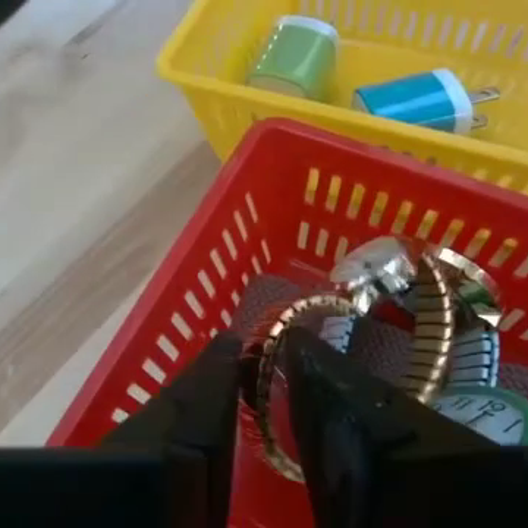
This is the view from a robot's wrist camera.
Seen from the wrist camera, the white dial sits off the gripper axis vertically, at 0.009 m down.
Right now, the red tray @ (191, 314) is 0.031 m from the gripper tips.
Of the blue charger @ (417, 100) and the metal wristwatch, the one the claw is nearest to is the metal wristwatch.
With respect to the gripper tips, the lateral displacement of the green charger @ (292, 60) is 0.017 m to the right.
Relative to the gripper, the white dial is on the right.
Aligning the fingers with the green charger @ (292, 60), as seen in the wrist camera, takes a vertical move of 0.068 m up.
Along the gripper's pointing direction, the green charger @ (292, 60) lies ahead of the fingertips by 0.103 m.
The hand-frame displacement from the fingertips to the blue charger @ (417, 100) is 0.059 m to the right, 0.054 m up and 0.081 m forward.
